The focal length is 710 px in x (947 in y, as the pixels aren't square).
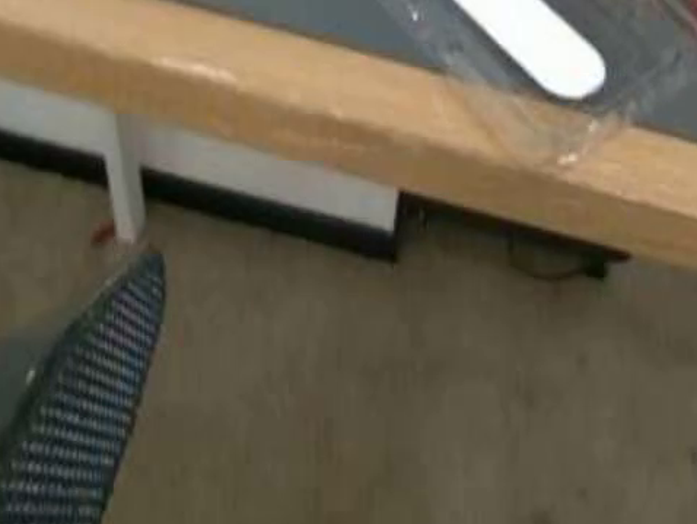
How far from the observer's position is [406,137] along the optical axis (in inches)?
9.97

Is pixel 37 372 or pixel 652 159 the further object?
pixel 652 159

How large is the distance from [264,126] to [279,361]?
820mm

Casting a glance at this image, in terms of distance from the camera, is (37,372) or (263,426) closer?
(37,372)

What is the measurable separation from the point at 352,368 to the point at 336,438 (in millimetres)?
94

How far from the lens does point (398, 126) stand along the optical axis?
25.4 centimetres

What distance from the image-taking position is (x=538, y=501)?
987mm

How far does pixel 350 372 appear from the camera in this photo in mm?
1066

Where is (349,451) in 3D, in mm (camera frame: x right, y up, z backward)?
(5, -195, -999)

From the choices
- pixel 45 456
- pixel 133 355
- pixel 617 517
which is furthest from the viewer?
pixel 617 517

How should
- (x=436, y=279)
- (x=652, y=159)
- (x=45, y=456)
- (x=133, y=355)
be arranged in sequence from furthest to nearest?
(x=436, y=279) > (x=652, y=159) > (x=133, y=355) > (x=45, y=456)

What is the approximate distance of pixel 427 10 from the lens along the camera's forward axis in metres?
0.286

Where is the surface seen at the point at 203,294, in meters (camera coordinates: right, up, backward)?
(-0.218, -0.036, -1.113)

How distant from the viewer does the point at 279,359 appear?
1.066 meters

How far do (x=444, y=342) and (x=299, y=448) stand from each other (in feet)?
0.866

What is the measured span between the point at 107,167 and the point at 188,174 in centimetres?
14.1

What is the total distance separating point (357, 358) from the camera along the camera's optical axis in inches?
42.66

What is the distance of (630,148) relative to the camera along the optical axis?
26.2 cm

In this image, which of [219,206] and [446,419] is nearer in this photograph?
[446,419]

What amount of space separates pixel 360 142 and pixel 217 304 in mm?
875

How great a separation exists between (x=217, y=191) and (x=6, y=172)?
36.2 centimetres

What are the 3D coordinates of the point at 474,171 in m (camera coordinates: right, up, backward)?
(0.046, 0.024, -0.254)

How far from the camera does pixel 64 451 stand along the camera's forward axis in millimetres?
98
